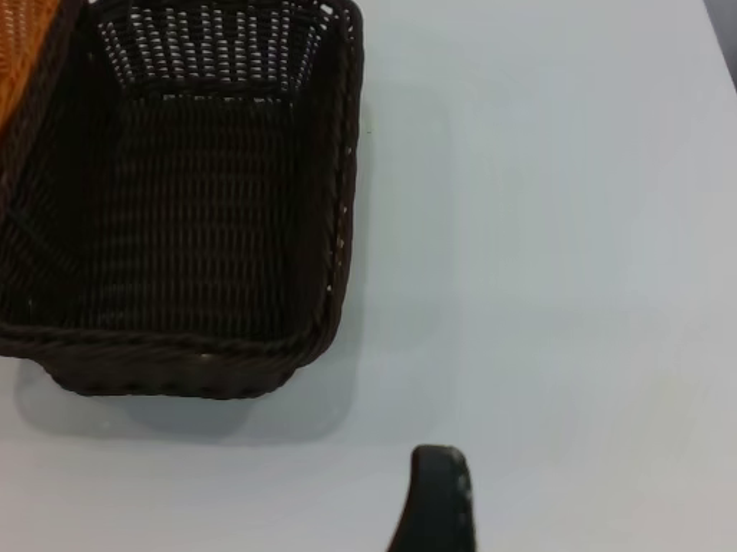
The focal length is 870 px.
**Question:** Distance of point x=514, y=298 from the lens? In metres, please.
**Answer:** 0.567

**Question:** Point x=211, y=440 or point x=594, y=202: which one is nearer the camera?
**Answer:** point x=211, y=440

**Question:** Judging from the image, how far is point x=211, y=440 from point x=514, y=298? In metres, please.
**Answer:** 0.211

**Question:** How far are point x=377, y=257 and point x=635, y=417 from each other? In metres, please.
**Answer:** 0.190

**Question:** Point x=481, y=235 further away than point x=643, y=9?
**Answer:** no

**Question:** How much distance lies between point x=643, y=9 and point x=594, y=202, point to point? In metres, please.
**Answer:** 0.219

